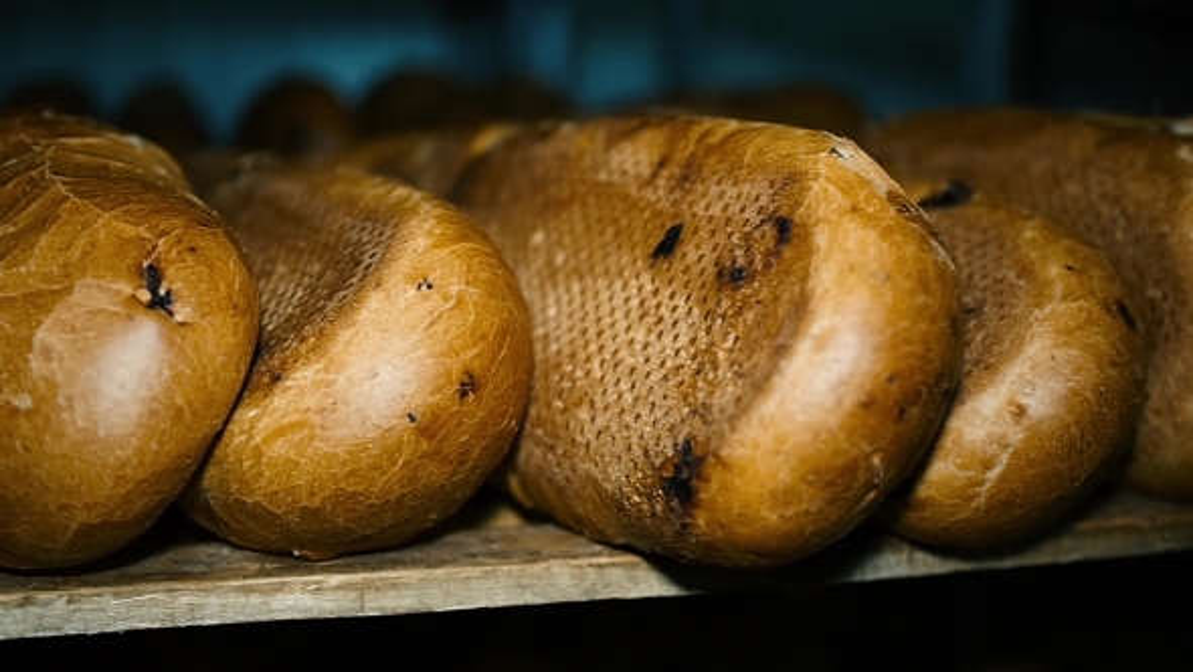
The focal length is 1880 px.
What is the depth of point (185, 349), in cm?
52.2
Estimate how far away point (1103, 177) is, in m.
0.629
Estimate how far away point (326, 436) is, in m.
0.536
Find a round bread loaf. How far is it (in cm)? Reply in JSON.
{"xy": [716, 332], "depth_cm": 54.1}
